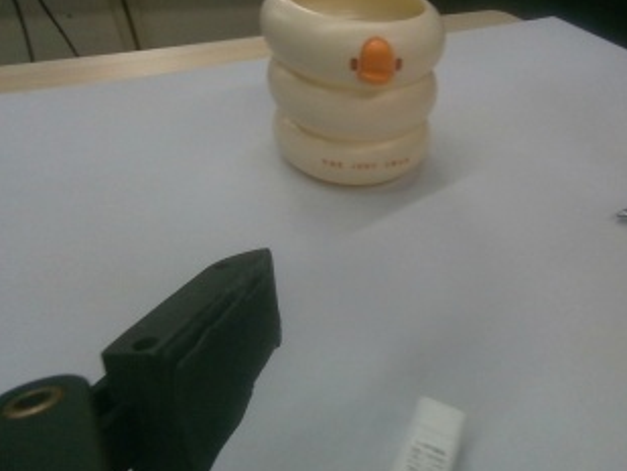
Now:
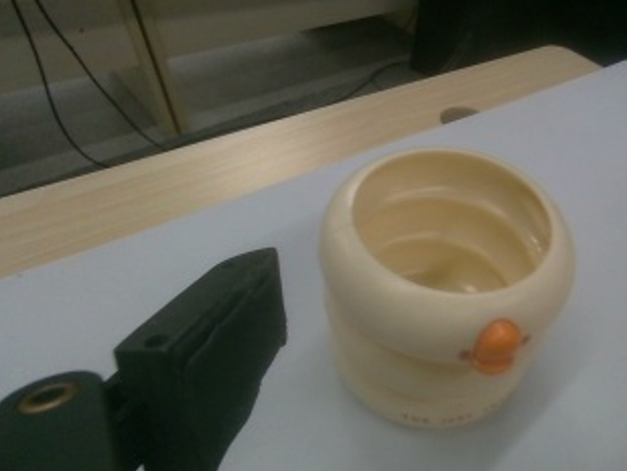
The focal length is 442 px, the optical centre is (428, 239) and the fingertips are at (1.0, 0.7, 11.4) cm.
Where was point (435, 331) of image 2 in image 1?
[332, 44]
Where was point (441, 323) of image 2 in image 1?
[336, 37]
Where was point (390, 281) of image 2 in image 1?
[302, 12]
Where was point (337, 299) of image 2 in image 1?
[272, 42]
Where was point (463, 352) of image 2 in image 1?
[353, 60]
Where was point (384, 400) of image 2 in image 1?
[308, 148]
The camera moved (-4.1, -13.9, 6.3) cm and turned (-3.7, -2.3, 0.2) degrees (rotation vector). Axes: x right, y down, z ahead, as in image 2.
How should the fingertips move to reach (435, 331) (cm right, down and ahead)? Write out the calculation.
Same point in image 1: (332, 44)
Lens distortion: small
Corrected for the turn = (332, 44) rotated by (3.7, 2.3, -0.2) degrees = (347, 11)
Parallax in y = 11 - 331 = -320 px
Pixels from centre = 11 - 239 = -228 px
Depth = (focal length * move down - pixels from centre * move ahead) / parallax = (442 * (-13.9) - (-228) * 6.3) / (-320) = (-6143.8 - (-1436.4)) / (-320) = -4707.4 / (-320) = 14.7 cm
Right of the camera = (x - centre x) * depth / focal length = (435 - 428) * 14.7 / 442 = 0.2 cm
Down from the camera = (y - centre y) * depth / focal length = (331 - 239) * 14.7 / 442 = 3.1 cm
Offset = (right, down, depth) - fingertips = (0.2, 3.1, 14.7) - (1.0, 0.7, 11.4) = (-0.8, 2.4, 3.3) cm
Between the fingers? no
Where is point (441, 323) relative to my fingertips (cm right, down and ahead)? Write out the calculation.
Same point in image 1: (336, 37)
Lens distortion: small
Corrected for the turn = (336, 37) rotated by (3.7, 2.3, -0.2) degrees = (351, 3)
Parallax in y = 3 - 323 = -320 px
Pixels from centre = 3 - 239 = -236 px
Depth = (focal length * move down - pixels from centre * move ahead) / parallax = (442 * (-13.9) - (-236) * 6.3) / (-320) = (-6143.8 - (-1486.8)) / (-320) = -4657 / (-320) = 14.6 cm
Right of the camera = (x - centre x) * depth / focal length = (441 - 428) * 14.6 / 442 = 0.4 cm
Down from the camera = (y - centre y) * depth / focal length = (323 - 239) * 14.6 / 442 = 2.8 cm
Offset = (right, down, depth) - fingertips = (0.4, 2.8, 14.6) - (1.0, 0.7, 11.4) = (-0.6, 2.1, 3.2) cm
Between the fingers? no
